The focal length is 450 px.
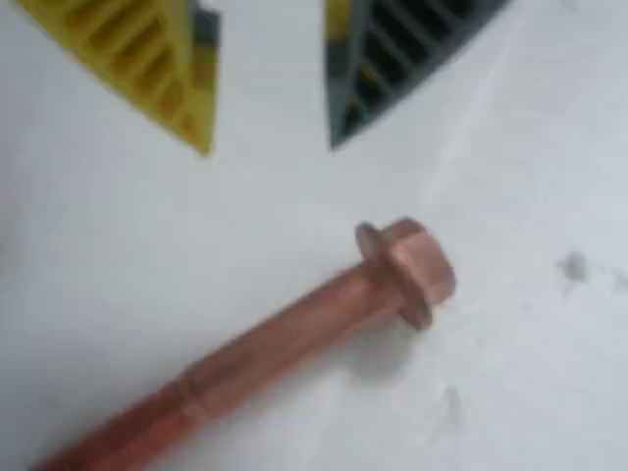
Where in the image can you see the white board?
(509, 392)

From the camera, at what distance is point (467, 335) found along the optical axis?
187 mm

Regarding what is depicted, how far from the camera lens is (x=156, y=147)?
159 millimetres

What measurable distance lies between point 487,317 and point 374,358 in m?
0.050

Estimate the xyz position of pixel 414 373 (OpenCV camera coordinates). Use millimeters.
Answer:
(48, 62, 195)

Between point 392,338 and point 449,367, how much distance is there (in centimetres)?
2.9

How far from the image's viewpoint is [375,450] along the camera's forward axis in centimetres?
21.2

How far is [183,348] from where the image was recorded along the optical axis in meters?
0.191

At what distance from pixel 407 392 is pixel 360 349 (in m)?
0.031

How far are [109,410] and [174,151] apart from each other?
0.128 meters

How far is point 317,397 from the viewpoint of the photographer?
0.201m

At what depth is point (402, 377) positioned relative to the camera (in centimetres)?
19.6

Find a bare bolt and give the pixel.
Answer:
[295,334]

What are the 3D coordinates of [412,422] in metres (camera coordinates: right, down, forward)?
(0.050, 0.088, 0.205)

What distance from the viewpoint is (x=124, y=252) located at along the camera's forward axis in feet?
0.570

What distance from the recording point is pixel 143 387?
199 mm
